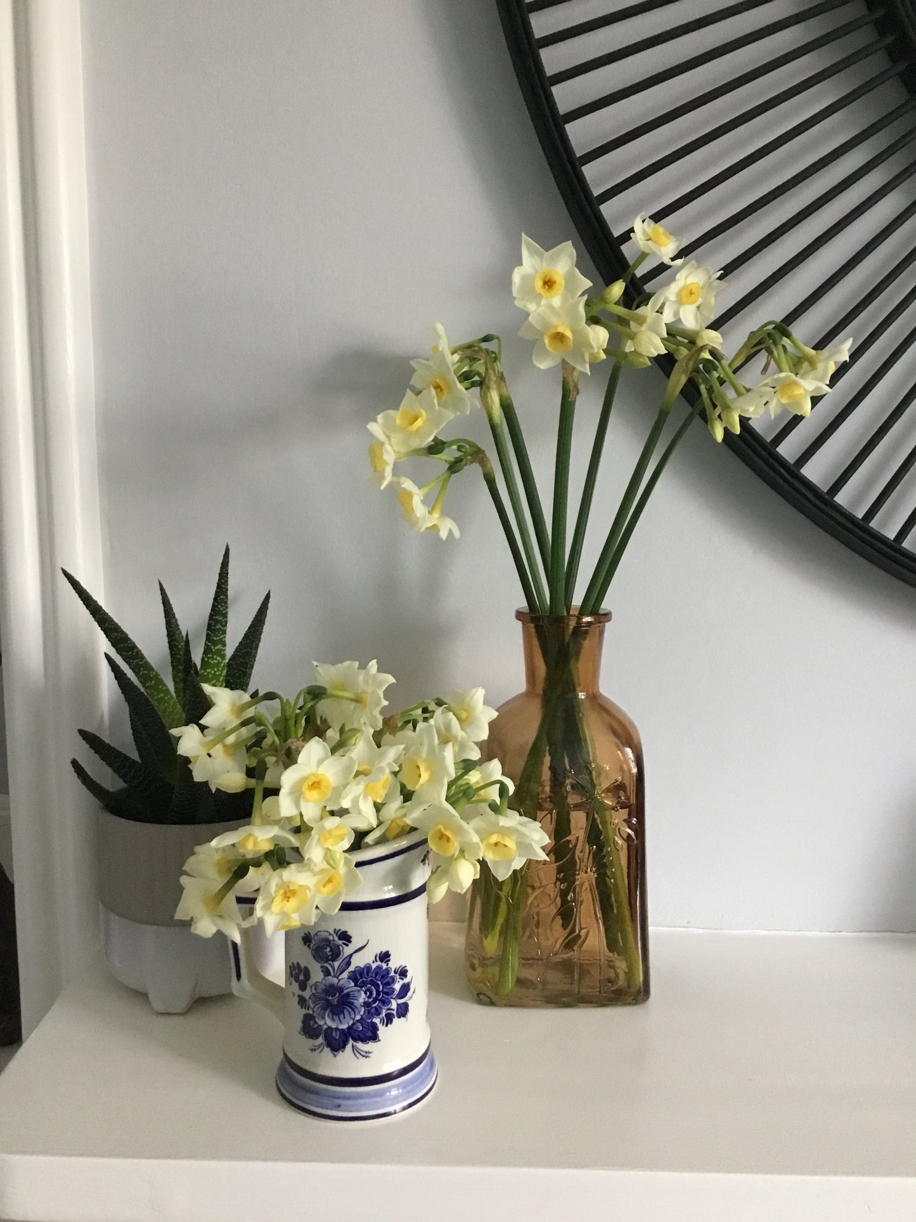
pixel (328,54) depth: 28 inches
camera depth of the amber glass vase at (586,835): 26 inches
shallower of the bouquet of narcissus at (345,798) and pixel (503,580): the bouquet of narcissus at (345,798)
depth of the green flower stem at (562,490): 26 inches
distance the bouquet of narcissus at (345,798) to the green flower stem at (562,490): 8 inches
